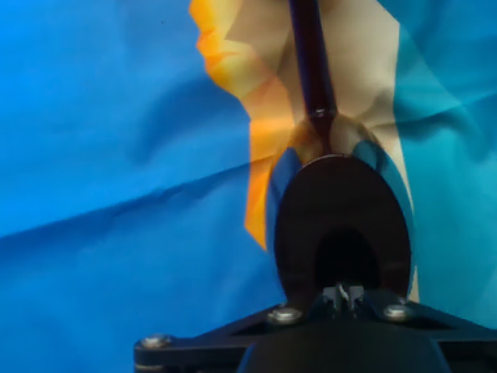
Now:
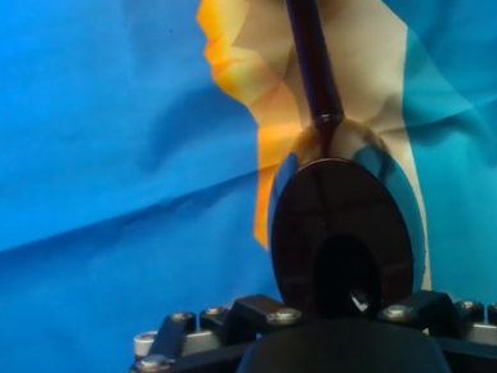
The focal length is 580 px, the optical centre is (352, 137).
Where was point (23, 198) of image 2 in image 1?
[12, 187]
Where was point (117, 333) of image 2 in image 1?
[110, 324]
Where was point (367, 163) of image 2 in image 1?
[366, 159]
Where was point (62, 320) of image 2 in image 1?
[51, 309]
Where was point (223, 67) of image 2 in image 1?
[216, 60]
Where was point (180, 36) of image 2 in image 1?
[173, 28]
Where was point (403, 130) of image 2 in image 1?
[393, 125]
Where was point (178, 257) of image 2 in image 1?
[169, 248]
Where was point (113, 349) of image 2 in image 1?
[108, 340]
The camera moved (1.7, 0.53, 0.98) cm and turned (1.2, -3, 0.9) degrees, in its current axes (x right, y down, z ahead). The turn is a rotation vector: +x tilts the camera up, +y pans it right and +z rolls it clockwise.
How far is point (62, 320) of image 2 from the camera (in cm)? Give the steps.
Match in image 1: (51, 309)
Lens distortion: small
With the camera's turn undone = (51, 309) rotated by (-1.2, 3, -0.9) degrees = (90, 322)
Parallax in x = 90 - 62 = 28 px
Pixels from centre = 90 - 352 = -262 px
Depth = (focal length * move right - pixels from centre * move ahead) / parallax = (580 * 1.7 - (-262) * 0.98) / 28 = (986 - (-256.76)) / 28 = 1242.76 / 28 = 44.4 cm
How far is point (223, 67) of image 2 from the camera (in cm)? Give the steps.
Match in image 1: (216, 60)
Lens distortion: small
With the camera's turn undone = (216, 60) rotated by (-1.2, 3, -0.9) degrees = (247, 75)
Parallax in x = 247 - 223 = 24 px
Pixels from centre = 247 - 352 = -105 px
Depth = (focal length * move right - pixels from centre * move ahead) / parallax = (580 * 1.7 - (-105) * 0.98) / 24 = (986 - (-102.9)) / 24 = 1088.9 / 24 = 45.4 cm
